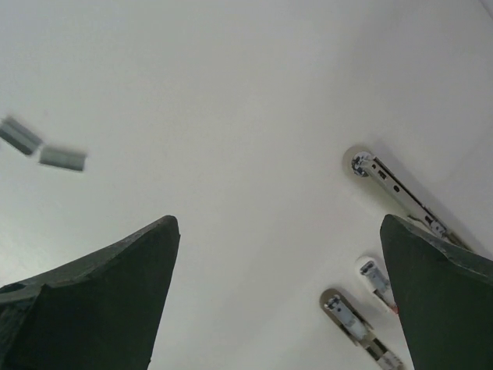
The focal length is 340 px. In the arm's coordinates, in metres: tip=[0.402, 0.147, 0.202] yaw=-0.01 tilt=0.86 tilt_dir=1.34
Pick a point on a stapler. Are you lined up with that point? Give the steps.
Stapler: pixel (401, 190)
Spot straight below the gripper: (231, 188)
Offset right in the picture ~ 0.179 m
Offset up in the picture ~ -0.003 m
Picture right, in the arm's axes = (cos(yaw), sin(yaw)) = (cos(-0.01), sin(-0.01)) = (1.000, -0.010)
Picture up, in the arm's axes = (-sin(yaw), cos(yaw)) = (0.010, 1.000)
Move = offset right * picture right + offset up * picture up = 0.179 * (1.000, -0.010) + (-0.003) * (0.010, 1.000) = (0.179, -0.005) m
Goal = tip + move = (0.402, 0.147) + (0.179, -0.005) = (0.581, 0.142) m
Distance to move = sqrt(0.179**2 + (-0.005)**2) = 0.179 m
Lined up (within 0.02 m)? 0.179 >= 0.02, so no
